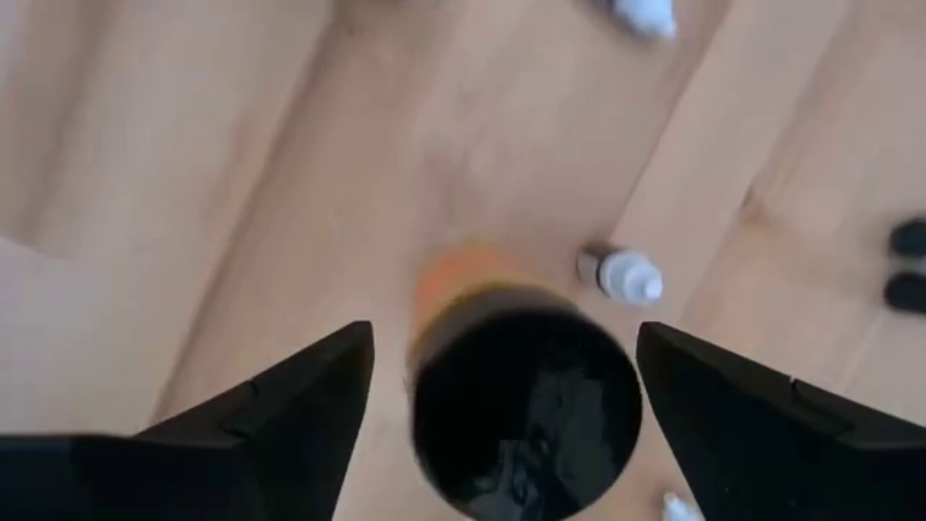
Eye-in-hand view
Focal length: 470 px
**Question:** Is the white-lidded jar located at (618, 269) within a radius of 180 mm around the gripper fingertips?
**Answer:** yes

